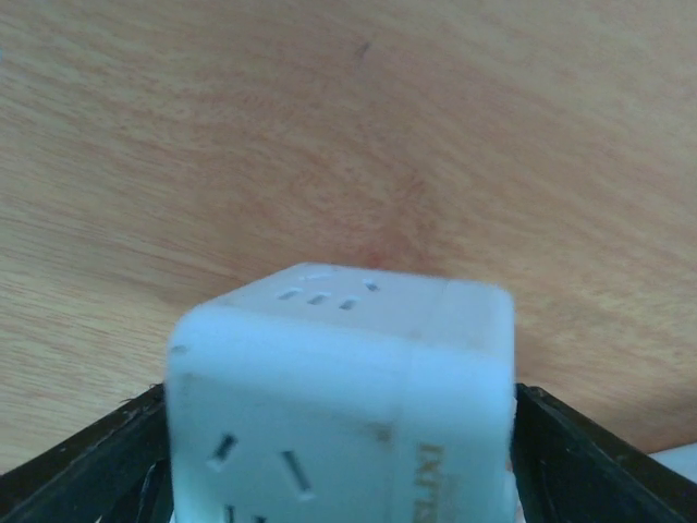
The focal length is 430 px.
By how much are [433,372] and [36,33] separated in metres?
0.120

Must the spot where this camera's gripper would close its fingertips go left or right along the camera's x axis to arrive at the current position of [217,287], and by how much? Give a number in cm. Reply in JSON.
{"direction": "left", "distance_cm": 3.7}

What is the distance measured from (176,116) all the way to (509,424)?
0.103 metres

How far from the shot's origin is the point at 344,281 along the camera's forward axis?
0.104 metres

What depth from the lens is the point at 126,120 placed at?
4.29 inches

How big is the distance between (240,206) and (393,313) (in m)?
0.057

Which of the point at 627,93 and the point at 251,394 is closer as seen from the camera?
the point at 251,394

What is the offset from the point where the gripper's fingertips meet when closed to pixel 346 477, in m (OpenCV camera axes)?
(0.000, 0.001, -0.027)

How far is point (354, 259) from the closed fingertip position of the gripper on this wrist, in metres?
0.044

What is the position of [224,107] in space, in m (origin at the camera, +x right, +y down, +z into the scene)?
(-0.031, -0.040, 0.111)

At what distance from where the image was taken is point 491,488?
0.066m

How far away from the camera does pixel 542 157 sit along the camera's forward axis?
0.408 feet

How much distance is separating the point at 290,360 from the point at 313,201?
59 mm

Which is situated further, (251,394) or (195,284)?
(195,284)

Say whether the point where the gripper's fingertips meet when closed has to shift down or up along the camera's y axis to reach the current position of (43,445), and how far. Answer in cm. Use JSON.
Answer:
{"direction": "down", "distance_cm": 2.1}

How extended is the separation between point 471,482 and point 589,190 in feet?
0.329

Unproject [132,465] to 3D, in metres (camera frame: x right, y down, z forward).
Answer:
(-0.036, 0.035, 0.071)

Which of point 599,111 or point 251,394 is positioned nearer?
point 251,394

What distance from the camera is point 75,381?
12.1cm

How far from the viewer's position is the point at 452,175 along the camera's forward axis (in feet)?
0.401

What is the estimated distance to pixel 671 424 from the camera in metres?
0.151

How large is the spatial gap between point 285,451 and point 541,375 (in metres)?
0.102

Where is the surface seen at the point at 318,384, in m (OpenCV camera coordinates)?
(-0.004, 0.020, 0.068)

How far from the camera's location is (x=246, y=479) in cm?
7.3

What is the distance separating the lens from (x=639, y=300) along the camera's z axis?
138 mm
